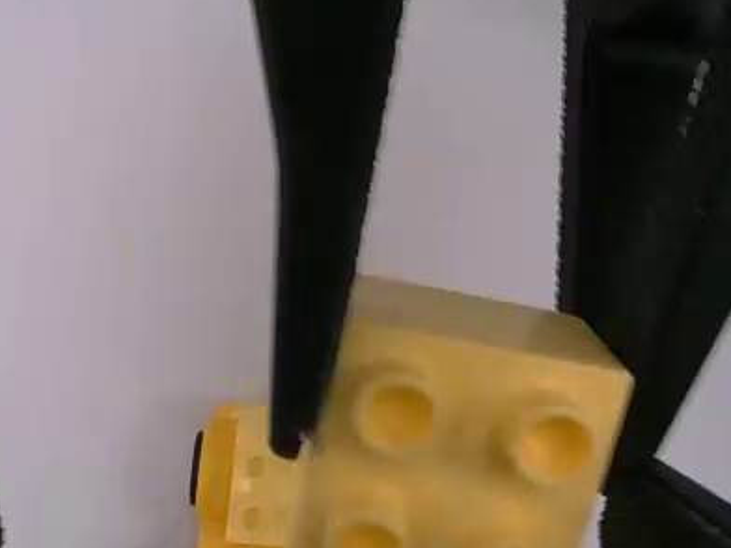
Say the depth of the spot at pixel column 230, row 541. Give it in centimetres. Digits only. 23.4
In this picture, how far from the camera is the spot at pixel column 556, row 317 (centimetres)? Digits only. 9.0
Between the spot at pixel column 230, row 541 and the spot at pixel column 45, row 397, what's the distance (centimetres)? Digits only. 9.8
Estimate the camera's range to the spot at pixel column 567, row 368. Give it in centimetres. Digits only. 7.6
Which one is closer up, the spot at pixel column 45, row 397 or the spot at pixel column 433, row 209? spot at pixel column 45, row 397
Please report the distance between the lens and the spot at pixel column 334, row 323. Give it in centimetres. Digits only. 7.3
